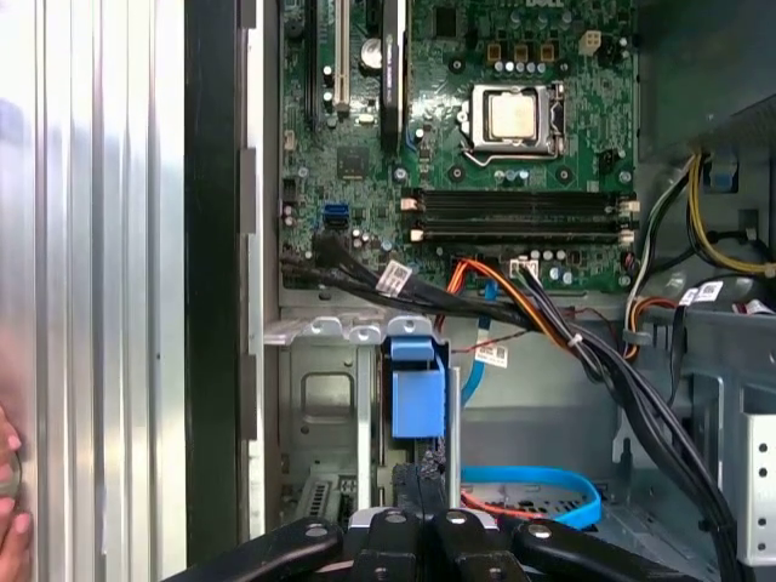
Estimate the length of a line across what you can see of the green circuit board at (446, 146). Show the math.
Actual size ≈ 24.2 cm
Edges: (283, 146), (633, 146)
Size in pixels = 633 - 283 = 350 px
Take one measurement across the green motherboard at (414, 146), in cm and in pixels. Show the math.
Actual size ≈ 24.2 cm
Edges: (283, 146), (633, 146)
Size in pixels = 633 - 283 = 350 px
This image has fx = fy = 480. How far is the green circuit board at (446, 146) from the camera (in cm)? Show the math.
Distance from the camera = focal length · actual size / size in pixels = 480 · 24.2 / 350 = 33.2 cm
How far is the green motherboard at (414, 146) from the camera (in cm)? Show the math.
Distance from the camera = focal length · actual size / size in pixels = 480 · 24.2 / 350 = 33.2 cm
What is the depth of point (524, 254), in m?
0.327
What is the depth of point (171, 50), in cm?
34.3
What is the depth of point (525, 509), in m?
0.317
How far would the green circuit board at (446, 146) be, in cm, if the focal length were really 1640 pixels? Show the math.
Distance from the camera = focal length · actual size / size in pixels = 1640 · 24.2 / 350 = 113.4 cm
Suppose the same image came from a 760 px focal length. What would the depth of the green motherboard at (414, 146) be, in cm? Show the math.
Distance from the camera = focal length · actual size / size in pixels = 760 · 24.2 / 350 = 52.5 cm
